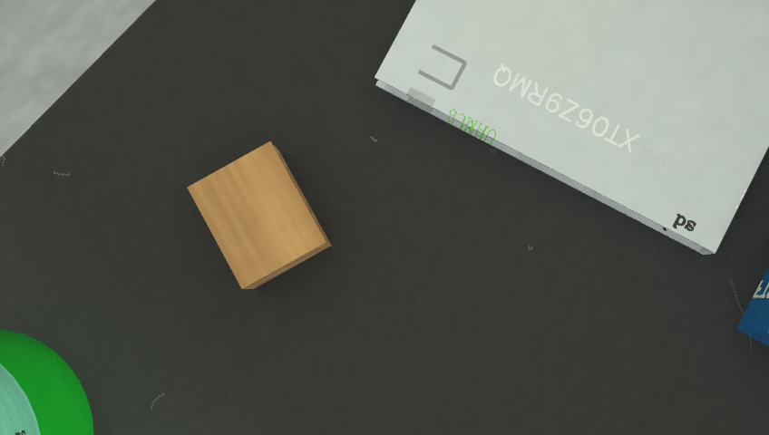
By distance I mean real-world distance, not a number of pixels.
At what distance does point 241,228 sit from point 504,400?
106 millimetres

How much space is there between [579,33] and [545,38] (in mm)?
12

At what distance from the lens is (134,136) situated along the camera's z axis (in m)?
0.29

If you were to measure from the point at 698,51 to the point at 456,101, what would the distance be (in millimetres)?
84

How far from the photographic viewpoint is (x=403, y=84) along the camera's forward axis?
278 millimetres

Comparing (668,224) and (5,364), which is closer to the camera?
(5,364)

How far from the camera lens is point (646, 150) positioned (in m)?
0.27

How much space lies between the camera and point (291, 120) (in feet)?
0.95

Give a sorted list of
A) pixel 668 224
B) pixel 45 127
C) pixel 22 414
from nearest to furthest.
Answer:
pixel 22 414 → pixel 668 224 → pixel 45 127

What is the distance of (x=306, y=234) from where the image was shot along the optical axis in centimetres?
26.6

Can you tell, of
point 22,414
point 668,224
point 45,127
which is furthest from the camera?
point 45,127

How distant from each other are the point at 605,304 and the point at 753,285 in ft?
0.17

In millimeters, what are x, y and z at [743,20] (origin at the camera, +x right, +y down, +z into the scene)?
(121, -67, 277)

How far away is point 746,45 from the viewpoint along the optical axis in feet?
0.91

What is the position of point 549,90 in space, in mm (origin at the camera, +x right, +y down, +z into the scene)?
(56, -43, 277)

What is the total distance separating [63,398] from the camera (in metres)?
0.27

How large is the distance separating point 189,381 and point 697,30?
0.21 meters

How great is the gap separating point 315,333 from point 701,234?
134 millimetres

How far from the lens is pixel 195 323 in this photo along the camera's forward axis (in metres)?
0.28

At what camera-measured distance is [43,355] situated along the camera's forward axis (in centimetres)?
27.5

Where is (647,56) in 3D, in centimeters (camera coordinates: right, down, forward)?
(8.9, -5.4, 27.7)
